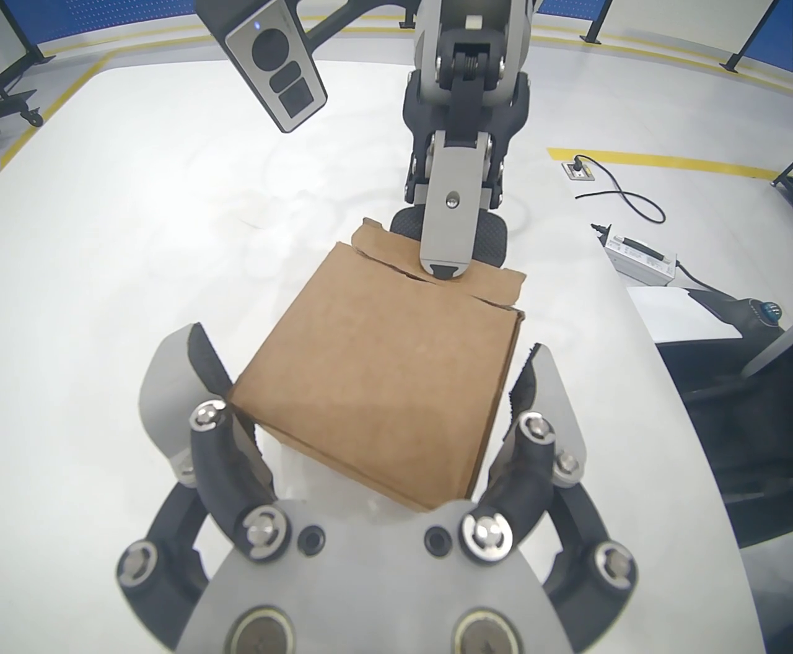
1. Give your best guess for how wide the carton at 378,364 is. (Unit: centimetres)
8.8 cm.
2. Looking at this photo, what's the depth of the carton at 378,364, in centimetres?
11.0 cm.
